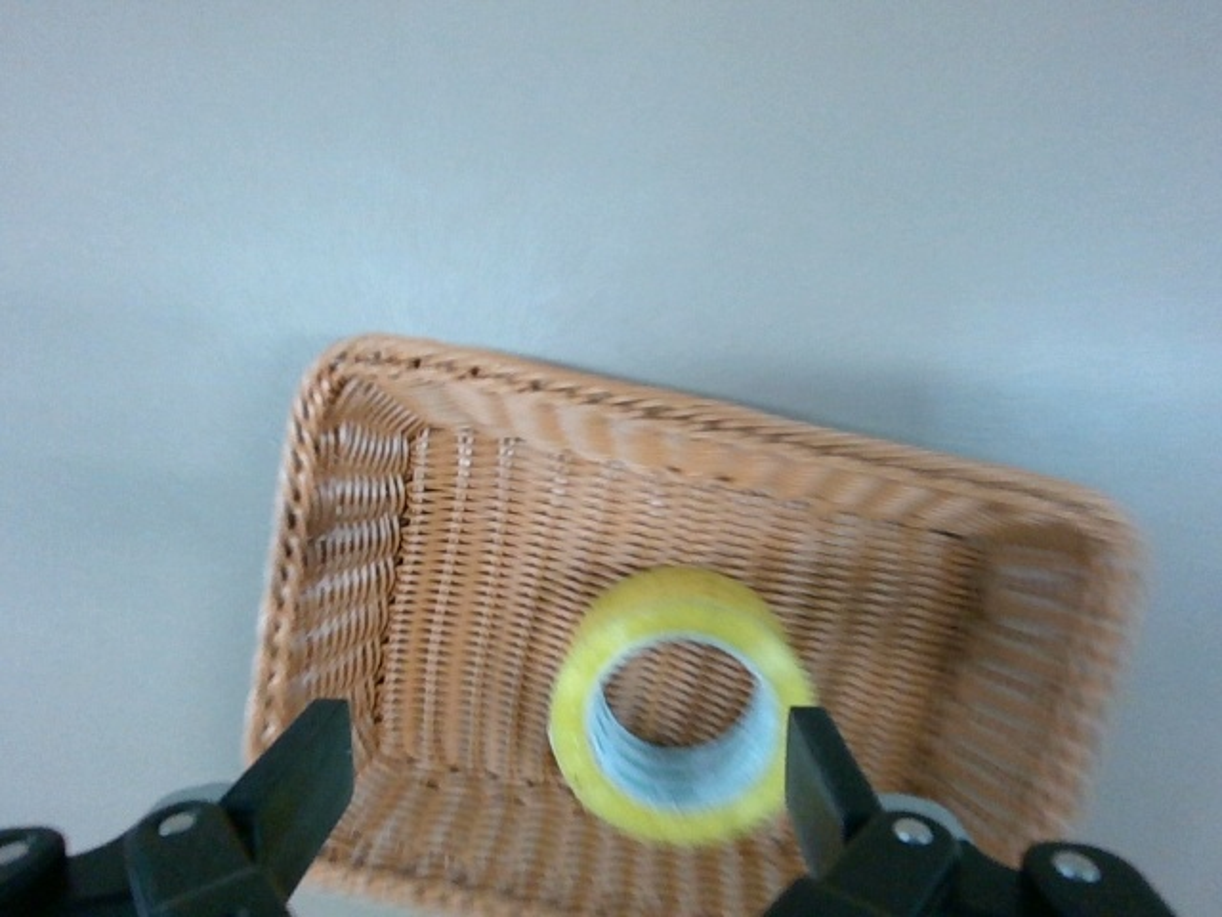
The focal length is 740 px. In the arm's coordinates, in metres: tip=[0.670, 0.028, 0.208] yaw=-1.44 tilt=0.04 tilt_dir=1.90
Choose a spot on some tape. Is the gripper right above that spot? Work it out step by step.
Tape: at (667, 600)
Going straight down, the gripper lands at: (614, 555)
Offset right in the picture ~ 0.025 m
Offset up in the picture ~ -0.010 m
Picture right, in the arm's axes = (cos(yaw), sin(yaw)) = (cos(-1.44), sin(-1.44)) = (0.130, -0.991)
Picture up, in the arm's axes = (-sin(yaw), cos(yaw)) = (0.991, 0.130)
Move = offset right * picture right + offset up * picture up = 0.025 * (0.130, -0.991) + (-0.010) * (0.991, 0.130) = (-0.007, -0.026) m
Target = tip + move = (0.670, 0.028) + (-0.007, -0.026) = (0.663, 0.002) m
Length of the move = sqrt((-0.007)**2 + (-0.026)**2) = 0.027 m
Lined up (within 0.02 m)? 0.027 >= 0.02, so no
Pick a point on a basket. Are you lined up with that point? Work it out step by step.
Basket: at (382, 574)
Going straight down, the gripper lands at: (614, 555)
Offset right in the picture ~ -0.113 m
Offset up in the picture ~ -0.006 m
Picture right, in the arm's axes = (cos(yaw), sin(yaw)) = (cos(-1.44), sin(-1.44)) = (0.130, -0.991)
Picture up, in the arm's axes = (-sin(yaw), cos(yaw)) = (0.991, 0.130)
Move = offset right * picture right + offset up * picture up = -0.113 * (0.130, -0.991) + (-0.006) * (0.991, 0.130) = (-0.021, 0.111) m
Target = tip + move = (0.670, 0.028) + (-0.021, 0.111) = (0.649, 0.139) m
Length of the move = sqrt((-0.021)**2 + 0.111**2) = 0.113 m
Lined up (within 0.02 m)? 0.113 >= 0.02, so no
